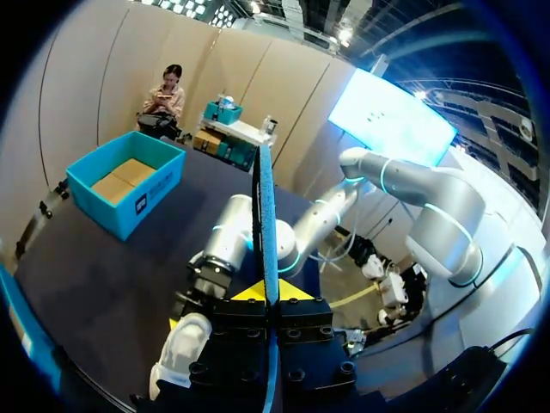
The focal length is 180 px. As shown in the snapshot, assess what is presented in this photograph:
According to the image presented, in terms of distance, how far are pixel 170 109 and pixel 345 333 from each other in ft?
7.96

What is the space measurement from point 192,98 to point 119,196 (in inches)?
91.89

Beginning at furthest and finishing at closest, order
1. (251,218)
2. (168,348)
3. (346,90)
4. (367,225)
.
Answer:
(367,225), (346,90), (251,218), (168,348)

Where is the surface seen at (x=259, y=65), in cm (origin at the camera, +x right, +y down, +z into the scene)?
(-16.5, -173.5, 166.8)

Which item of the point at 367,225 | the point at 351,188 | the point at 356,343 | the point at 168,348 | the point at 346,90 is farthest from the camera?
the point at 367,225

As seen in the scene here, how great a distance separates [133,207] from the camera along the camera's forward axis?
39.1 centimetres

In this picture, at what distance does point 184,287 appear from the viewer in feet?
1.31

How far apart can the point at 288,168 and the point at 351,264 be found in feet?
4.80

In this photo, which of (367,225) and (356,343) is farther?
(367,225)

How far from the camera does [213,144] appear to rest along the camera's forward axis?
1.68 m

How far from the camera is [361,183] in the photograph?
530 millimetres

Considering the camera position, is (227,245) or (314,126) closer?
(227,245)

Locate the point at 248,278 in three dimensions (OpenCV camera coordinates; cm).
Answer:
(-7.4, 20.2, 51.3)

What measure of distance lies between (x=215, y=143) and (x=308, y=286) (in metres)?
1.60

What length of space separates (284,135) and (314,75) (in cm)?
83.4

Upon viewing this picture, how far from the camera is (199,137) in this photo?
163.8 centimetres

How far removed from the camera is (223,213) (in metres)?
0.45

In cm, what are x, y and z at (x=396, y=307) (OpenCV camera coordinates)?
(156.1, 123.1, 167.4)

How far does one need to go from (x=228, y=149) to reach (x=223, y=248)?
5.146 feet

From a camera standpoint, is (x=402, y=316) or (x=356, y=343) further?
(x=402, y=316)

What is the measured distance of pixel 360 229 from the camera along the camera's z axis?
230.2 cm

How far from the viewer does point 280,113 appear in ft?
6.27

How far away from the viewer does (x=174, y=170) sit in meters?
0.58
